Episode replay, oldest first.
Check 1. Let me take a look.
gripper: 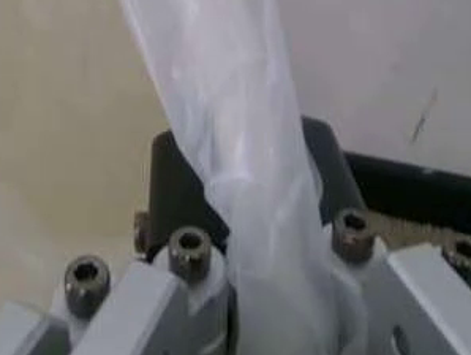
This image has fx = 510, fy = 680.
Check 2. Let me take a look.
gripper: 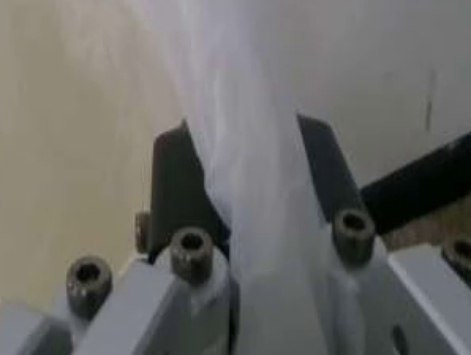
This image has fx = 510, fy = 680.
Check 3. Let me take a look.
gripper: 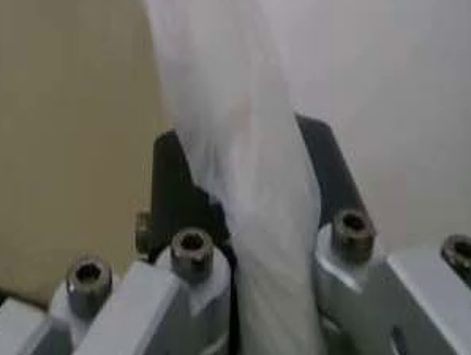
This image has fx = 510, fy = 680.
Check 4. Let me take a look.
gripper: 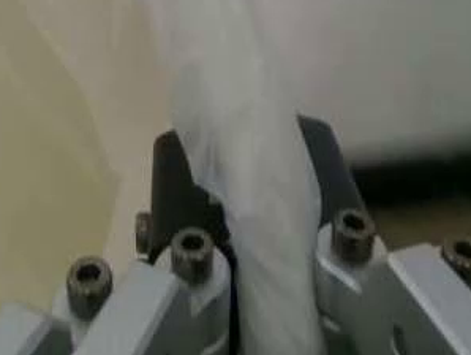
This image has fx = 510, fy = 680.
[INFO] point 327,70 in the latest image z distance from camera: 43 centimetres.
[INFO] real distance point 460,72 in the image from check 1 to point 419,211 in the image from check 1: 13 centimetres.
